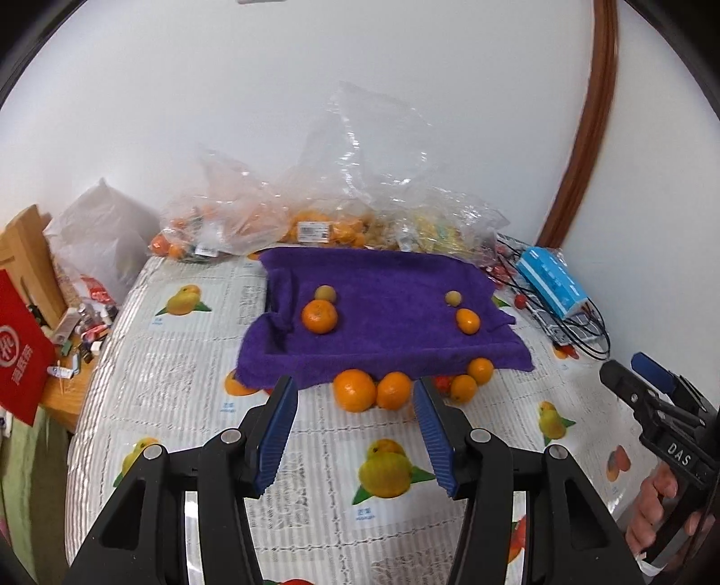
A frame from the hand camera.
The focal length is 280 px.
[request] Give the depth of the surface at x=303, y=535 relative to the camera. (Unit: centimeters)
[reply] About 17.7 centimeters.
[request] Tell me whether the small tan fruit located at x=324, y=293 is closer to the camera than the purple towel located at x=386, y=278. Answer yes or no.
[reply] Yes
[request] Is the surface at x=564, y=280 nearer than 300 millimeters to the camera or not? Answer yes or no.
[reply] No
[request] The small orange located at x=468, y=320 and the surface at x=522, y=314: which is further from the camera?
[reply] The surface at x=522, y=314 lies farther out.
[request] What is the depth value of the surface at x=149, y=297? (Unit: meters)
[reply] About 0.338 meters.
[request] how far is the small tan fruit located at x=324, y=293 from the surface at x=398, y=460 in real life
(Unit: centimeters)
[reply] Straight line: 22.4 centimeters.
